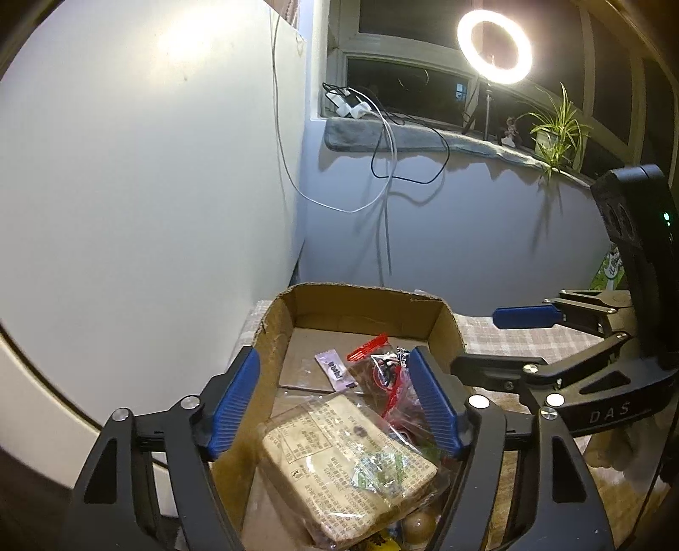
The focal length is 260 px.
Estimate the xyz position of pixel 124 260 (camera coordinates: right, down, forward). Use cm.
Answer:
(-11.6, -1.1, 10.9)

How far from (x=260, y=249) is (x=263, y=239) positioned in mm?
22

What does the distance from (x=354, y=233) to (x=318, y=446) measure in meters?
0.596

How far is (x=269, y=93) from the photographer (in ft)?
0.913

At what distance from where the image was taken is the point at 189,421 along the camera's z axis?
0.205 feet

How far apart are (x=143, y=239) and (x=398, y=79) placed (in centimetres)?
139.5

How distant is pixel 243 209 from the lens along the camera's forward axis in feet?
0.900

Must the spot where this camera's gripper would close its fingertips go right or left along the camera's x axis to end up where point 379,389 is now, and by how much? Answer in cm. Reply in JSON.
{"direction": "right", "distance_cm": 3.7}

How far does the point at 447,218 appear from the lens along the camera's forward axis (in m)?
0.633

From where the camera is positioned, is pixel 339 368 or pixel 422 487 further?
pixel 339 368

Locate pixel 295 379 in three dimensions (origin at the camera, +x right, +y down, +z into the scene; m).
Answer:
(-0.037, 0.092, 0.234)

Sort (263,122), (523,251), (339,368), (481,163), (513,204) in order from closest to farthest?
(339,368) → (263,122) → (481,163) → (513,204) → (523,251)

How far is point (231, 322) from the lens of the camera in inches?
10.58

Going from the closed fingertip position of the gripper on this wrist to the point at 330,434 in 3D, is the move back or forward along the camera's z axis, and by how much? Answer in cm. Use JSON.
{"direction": "forward", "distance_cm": 2.5}

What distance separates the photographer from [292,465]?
0.442ft

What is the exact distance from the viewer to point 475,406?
2.70 inches

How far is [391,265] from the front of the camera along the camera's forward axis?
73.4 cm

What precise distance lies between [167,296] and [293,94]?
42.3 centimetres

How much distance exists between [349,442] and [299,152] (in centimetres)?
53.2

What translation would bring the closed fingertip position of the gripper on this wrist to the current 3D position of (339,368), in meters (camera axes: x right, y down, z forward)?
(0.005, 0.048, 0.110)

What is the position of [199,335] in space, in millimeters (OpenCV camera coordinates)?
(-117, 46, 201)

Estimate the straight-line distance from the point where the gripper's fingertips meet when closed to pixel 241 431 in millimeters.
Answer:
100

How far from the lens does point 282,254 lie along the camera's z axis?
481 millimetres

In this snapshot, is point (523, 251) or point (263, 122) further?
point (523, 251)

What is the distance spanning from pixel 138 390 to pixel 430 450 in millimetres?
197

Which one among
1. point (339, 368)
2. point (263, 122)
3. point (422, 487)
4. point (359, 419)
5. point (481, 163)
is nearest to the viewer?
point (422, 487)
